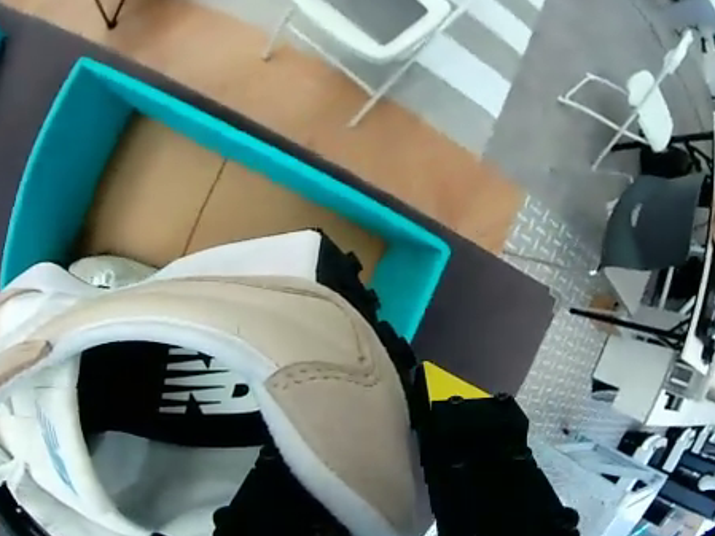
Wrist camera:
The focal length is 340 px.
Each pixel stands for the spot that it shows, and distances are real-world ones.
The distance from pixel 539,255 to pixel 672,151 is 1.305m.
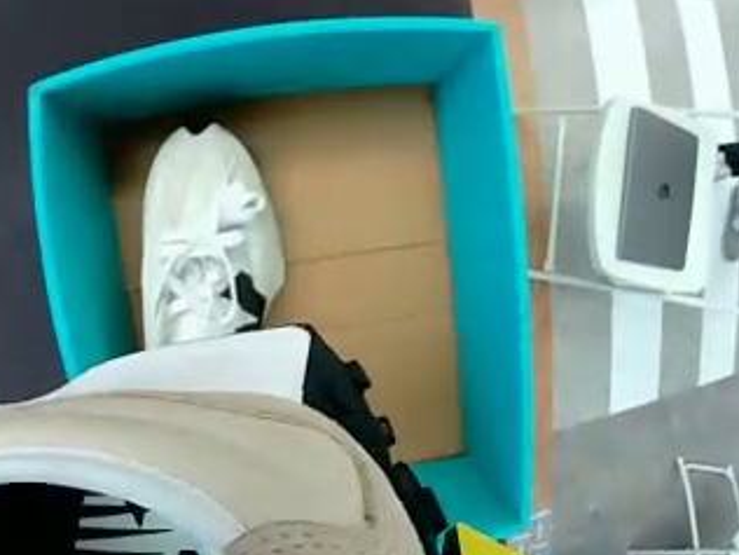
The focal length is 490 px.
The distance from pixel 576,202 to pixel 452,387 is 1.019m.
